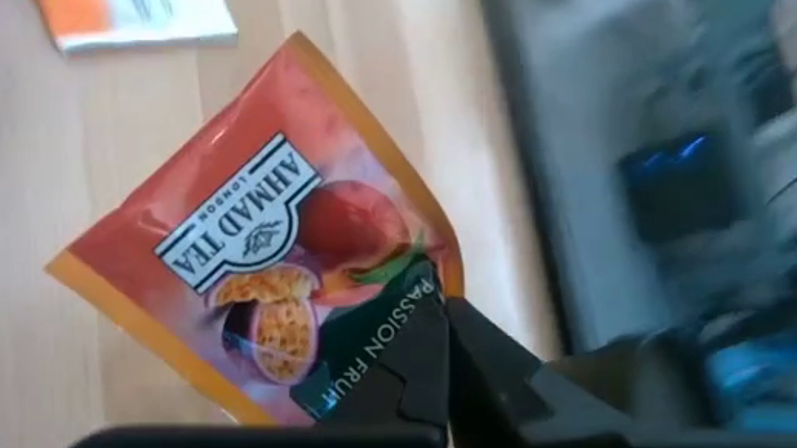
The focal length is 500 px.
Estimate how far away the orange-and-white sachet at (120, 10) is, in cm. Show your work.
True span ≈ 7.9 cm
Endpoints: (40, 10), (228, 10)
Span in pixels = 228 - 40 = 188 px
Depth = focal length × true span / span in pixels = 500 × 7.9 / 188 = 21.0 cm
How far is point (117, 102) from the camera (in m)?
0.198
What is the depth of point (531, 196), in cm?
40.3
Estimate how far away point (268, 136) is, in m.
0.097
